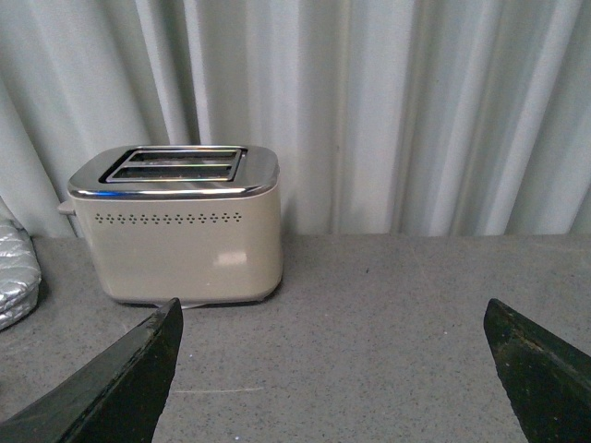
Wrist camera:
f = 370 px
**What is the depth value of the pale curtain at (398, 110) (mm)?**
552 mm.

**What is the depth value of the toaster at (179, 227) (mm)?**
429 mm.

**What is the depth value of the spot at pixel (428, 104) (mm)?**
597 mm.

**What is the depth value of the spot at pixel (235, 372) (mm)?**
414 mm.

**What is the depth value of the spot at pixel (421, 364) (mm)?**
423 mm.

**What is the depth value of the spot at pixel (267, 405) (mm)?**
379 mm.

